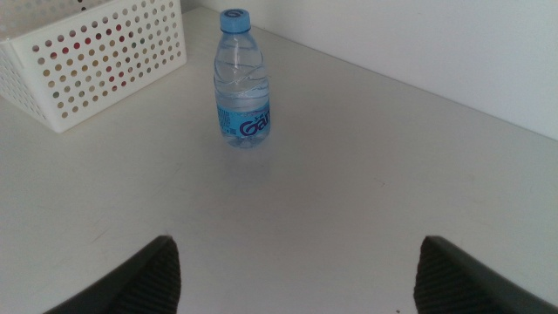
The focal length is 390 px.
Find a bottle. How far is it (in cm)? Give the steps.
Position in the image: (239, 77)
Endpoints: (213, 81), (265, 76)
Span in pixels = √((265 − 213)² + (81 − 76)²) = 52 px
Actual span ≈ 6.0 cm
Depth = focal length × actual span ÷ span in pixels = 390 × 6.0 ÷ 52 = 45.0 cm
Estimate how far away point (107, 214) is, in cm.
43.3
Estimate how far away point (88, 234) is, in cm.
41.4
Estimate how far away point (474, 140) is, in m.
0.516
